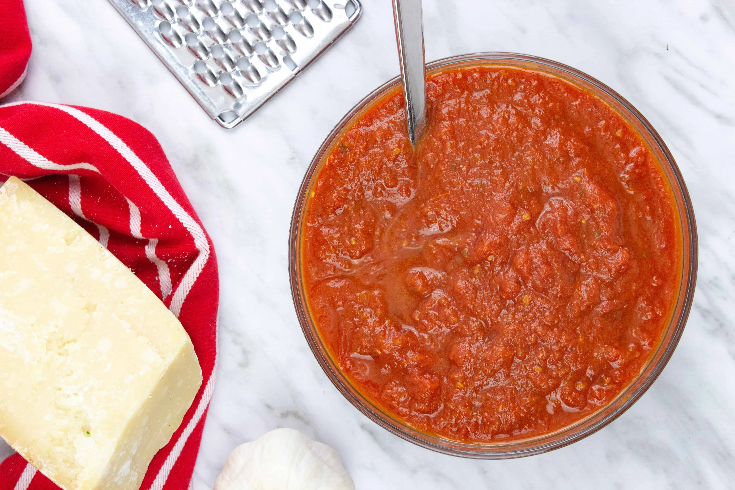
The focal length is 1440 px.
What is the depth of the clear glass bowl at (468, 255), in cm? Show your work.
Edge pixels: (288, 255), (697, 255)
Physical size ≈ 18.3 cm
Size in the image = 697 − 288 = 409 px
Distance from the camera = focal length × physical size ÷ size in the image = 1440 × 18.3 ÷ 409 = 64.4 cm
